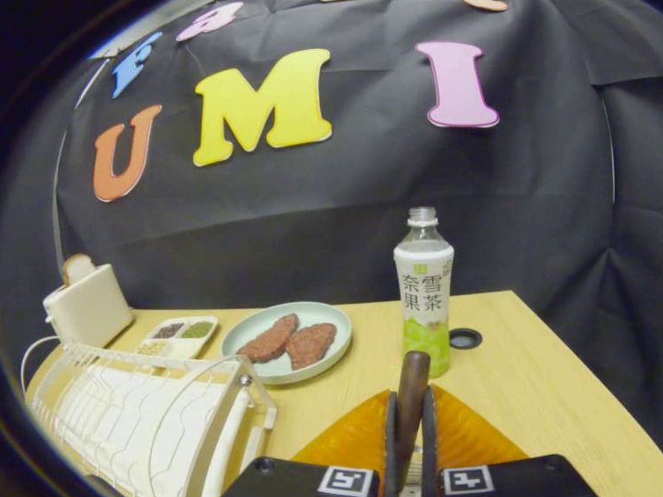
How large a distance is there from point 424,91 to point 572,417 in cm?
70.9

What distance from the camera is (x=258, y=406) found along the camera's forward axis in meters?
0.272

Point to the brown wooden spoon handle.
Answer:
(412, 387)

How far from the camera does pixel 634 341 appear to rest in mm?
349

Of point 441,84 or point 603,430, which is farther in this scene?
point 441,84

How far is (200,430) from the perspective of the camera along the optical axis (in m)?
0.223

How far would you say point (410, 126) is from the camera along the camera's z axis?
1.779 feet

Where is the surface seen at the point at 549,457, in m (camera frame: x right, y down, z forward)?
(0.059, 0.072, 0.041)

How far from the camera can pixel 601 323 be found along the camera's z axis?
1.602 ft

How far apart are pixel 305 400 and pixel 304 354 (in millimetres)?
77

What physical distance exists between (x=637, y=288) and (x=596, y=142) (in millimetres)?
461

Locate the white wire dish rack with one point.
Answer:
(140,414)

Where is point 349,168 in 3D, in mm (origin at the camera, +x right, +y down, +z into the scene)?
(29, -196, 582)

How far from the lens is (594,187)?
1.544 ft

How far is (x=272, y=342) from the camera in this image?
0.396m

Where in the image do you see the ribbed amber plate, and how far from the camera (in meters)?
(466,435), 0.075 meters

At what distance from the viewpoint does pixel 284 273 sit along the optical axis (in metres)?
0.649

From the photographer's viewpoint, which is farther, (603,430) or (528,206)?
(528,206)

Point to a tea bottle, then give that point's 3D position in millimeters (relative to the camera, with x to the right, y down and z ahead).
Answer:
(425, 290), at (87, 44, 252)

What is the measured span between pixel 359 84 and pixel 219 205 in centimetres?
44.2
